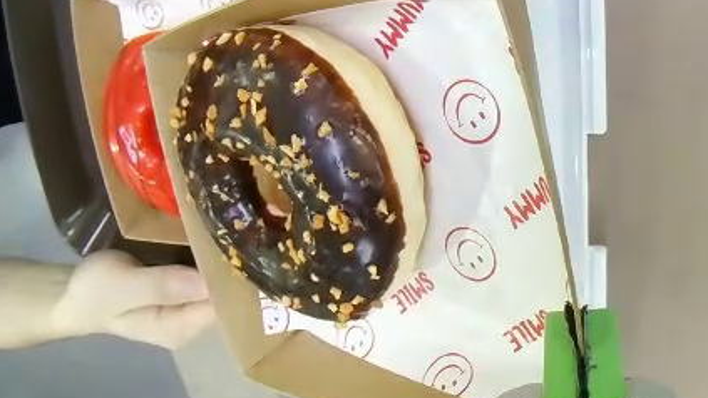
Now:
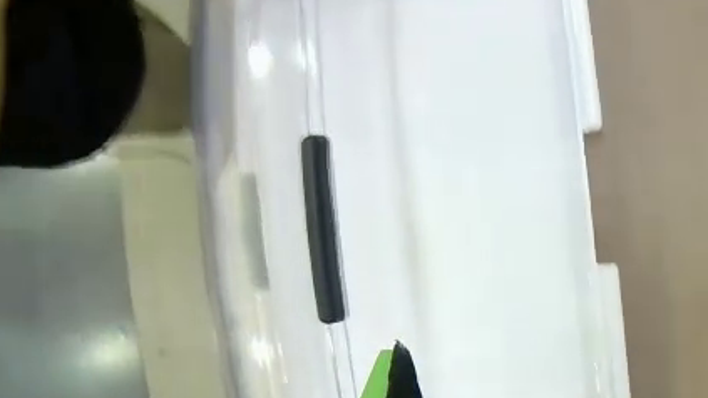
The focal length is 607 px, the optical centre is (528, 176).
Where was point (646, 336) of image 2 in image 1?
[625, 294]
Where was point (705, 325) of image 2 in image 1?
[676, 289]
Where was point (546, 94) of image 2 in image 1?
[556, 90]
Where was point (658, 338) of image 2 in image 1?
[635, 296]
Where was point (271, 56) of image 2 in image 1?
hidden
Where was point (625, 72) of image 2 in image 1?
[633, 70]
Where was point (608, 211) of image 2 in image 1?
[603, 193]
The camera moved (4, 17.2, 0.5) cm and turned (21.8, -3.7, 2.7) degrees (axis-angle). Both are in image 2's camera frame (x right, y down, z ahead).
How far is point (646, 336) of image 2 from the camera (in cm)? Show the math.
Same point in image 1: (625, 294)
Lens distortion: small
Without the rotation = (625, 294) rotated by (-21.8, 3.7, -2.7) degrees = (699, 564)
Shift in y = 564 − 336 = 228 px
Pixels from centre = 564 − 176 = 388 px
Depth = (focal length × move down − pixels from centre × move ahead) / shift = (607 × 17.2 − 388 × 0.5) / 228 = (10440.4 − 194) / 228 = 10246.4 / 228 = 44.9 cm
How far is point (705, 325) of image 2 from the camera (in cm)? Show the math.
Same point in image 1: (676, 289)
Lens distortion: too large to triangulate
Depth ≈ 44.9 cm
